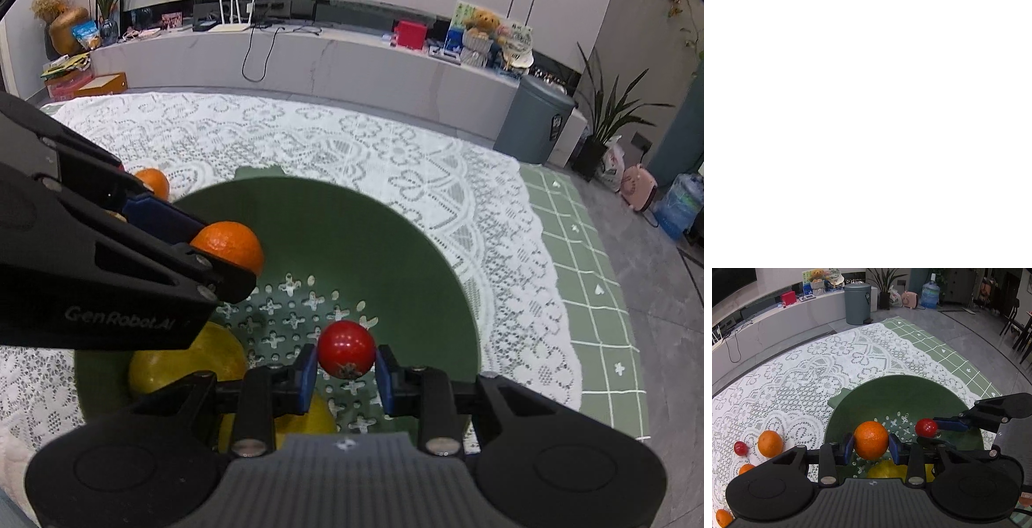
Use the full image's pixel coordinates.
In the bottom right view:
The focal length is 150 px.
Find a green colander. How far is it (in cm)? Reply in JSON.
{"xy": [904, 392], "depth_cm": 22.5}
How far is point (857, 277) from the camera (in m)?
1.293
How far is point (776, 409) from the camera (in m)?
0.265
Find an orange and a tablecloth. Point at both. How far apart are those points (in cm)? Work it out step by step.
Orange: pixel (870, 440), depth ≈ 14.2 cm
Tablecloth: pixel (802, 371), depth ≈ 32.8 cm
Gap across the image ≈ 20.1 cm
Depth gap = 32.8 - 14.2 = 18.6 cm
Straight-line distance = √(gap across the image² + depth gap²) = √(20.1² + 18.6²) = 27.4 cm
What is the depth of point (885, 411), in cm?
24.6
